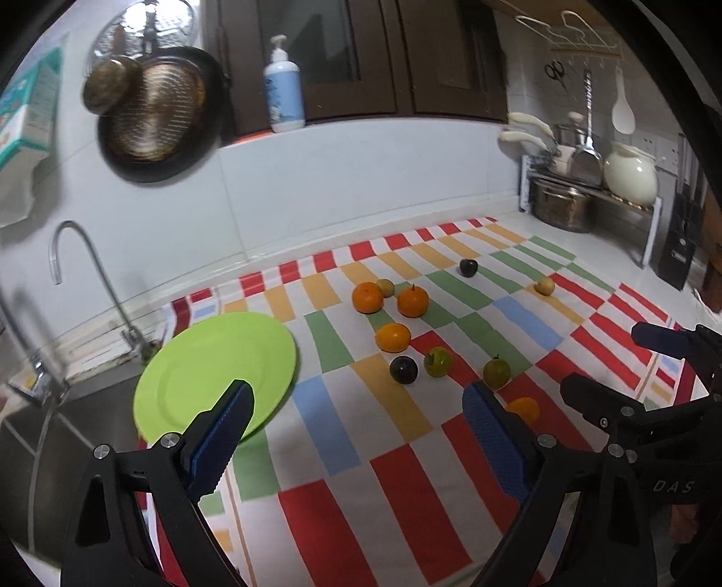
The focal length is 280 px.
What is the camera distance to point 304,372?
11.40 inches

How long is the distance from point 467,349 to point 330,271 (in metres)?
0.276

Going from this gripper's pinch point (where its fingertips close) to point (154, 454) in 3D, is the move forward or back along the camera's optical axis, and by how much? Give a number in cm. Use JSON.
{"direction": "back", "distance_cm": 7.3}

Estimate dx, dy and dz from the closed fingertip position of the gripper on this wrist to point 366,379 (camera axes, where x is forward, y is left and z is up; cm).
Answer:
(14.3, -0.9, -3.8)

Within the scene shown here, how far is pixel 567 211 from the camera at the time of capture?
51.1cm

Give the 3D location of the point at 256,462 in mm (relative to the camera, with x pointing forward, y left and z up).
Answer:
(203, 89, -136)

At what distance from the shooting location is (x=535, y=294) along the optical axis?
0.349 metres

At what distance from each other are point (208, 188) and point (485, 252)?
1.626ft

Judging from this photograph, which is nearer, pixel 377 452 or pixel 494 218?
pixel 377 452

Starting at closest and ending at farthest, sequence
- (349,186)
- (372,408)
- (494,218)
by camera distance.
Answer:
(372,408) < (349,186) < (494,218)

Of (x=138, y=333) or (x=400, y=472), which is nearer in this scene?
(x=400, y=472)

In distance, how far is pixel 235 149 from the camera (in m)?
0.356

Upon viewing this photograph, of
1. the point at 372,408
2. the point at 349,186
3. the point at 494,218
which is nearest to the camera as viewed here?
the point at 372,408

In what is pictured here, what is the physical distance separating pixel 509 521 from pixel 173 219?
56.2 centimetres

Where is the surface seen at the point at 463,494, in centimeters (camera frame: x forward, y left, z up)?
(16.3, -8.0, -14.1)

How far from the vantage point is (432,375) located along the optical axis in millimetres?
258

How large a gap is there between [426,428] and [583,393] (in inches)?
5.68

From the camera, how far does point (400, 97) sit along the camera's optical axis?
47.0cm

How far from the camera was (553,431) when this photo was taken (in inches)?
7.22

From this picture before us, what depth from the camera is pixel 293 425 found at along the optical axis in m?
0.235

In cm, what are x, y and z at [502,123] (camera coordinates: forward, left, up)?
(59.2, -41.9, 53.1)

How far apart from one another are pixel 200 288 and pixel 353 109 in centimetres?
45.0

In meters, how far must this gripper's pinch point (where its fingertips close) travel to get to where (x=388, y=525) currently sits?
0.126

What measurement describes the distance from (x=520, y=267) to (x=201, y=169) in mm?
552

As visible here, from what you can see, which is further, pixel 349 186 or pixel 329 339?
pixel 349 186

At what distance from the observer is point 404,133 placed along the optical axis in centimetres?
45.4

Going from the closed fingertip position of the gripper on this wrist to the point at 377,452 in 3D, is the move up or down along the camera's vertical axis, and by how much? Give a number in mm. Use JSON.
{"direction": "down", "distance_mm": 85}
